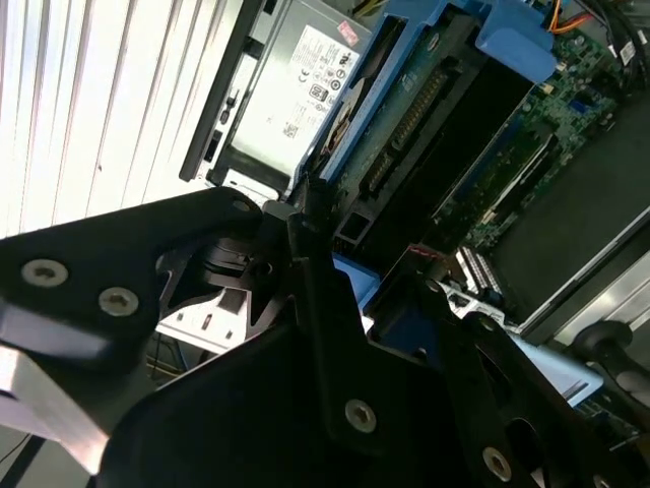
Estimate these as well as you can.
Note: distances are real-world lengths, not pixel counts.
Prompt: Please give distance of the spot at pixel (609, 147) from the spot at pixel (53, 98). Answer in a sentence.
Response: The spot at pixel (53, 98) lies at a distance from the spot at pixel (609, 147) of about 23.6in.

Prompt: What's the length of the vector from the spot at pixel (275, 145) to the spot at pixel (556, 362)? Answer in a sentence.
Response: The 3D distance between the spot at pixel (275, 145) and the spot at pixel (556, 362) comes to 21.3in.

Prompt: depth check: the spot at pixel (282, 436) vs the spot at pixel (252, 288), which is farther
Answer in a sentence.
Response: Seen from the camera, of the spot at pixel (282, 436) and the spot at pixel (252, 288) the further one is the spot at pixel (252, 288).

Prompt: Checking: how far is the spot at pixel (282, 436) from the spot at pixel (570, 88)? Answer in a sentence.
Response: The distance separating the spot at pixel (282, 436) and the spot at pixel (570, 88) is roughly 18.4in.

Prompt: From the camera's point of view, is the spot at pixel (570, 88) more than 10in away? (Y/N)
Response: Y

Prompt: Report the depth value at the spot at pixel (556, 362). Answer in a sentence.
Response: In this image, the depth of the spot at pixel (556, 362) is roughly 23.4in.

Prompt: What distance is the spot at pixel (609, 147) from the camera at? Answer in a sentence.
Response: Looking through the camera, the spot at pixel (609, 147) is about 15.6in away.

